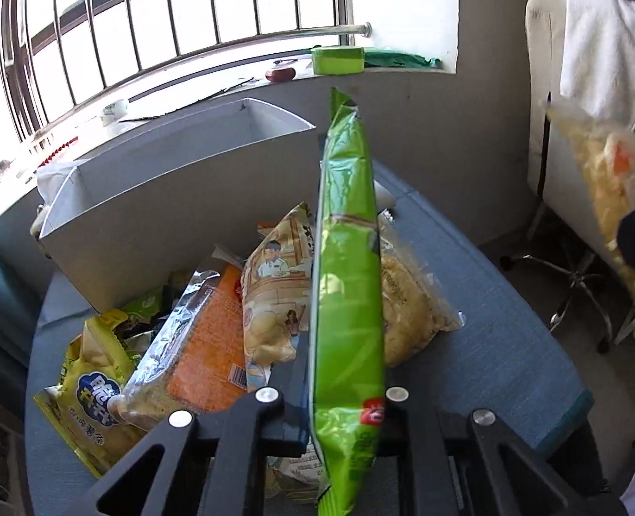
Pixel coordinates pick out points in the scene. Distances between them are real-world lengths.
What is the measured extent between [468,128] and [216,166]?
0.681 metres

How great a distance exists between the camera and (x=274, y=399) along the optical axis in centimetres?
7.3

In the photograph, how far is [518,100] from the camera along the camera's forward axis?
57.9 cm

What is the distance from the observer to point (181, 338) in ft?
0.496

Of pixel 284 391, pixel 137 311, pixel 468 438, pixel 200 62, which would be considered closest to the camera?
pixel 468 438

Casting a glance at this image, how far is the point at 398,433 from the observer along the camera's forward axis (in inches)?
2.52

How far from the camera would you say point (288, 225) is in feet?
0.610

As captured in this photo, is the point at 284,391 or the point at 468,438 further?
the point at 284,391

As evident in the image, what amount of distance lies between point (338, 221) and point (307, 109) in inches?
19.09

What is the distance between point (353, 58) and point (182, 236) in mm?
430

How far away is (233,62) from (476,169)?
87.1 centimetres

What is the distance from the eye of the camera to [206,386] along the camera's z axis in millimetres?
136

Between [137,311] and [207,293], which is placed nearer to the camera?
[207,293]

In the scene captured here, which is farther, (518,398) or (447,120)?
(447,120)

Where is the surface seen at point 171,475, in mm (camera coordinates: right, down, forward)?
(-34, 49, 44)

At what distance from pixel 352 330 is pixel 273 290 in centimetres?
10.1

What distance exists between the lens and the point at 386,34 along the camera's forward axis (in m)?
0.662

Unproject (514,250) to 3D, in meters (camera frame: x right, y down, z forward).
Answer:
(0.854, -0.038, 1.024)

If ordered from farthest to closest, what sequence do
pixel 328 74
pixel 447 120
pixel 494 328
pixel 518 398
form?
1. pixel 447 120
2. pixel 328 74
3. pixel 494 328
4. pixel 518 398

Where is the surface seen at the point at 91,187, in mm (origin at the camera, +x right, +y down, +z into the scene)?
(-350, -111, 329)

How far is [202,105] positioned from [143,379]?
0.438 m

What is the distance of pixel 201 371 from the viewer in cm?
14.1

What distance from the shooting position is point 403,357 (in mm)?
154
